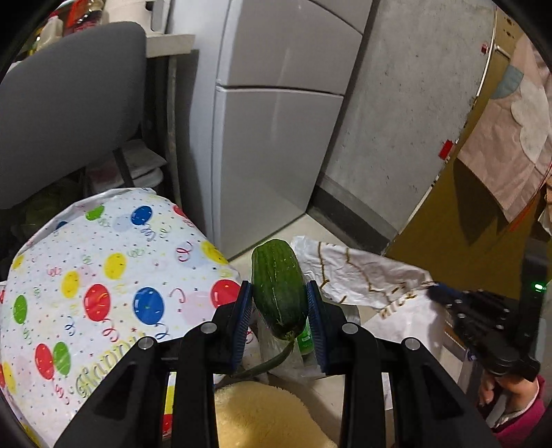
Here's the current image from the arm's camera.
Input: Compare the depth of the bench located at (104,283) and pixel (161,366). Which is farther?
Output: bench located at (104,283)
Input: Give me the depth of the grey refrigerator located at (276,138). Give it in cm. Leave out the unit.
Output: 54.2
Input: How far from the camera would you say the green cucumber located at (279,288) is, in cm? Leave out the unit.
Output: 11.5
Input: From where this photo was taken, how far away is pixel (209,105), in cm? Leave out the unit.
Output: 40.1
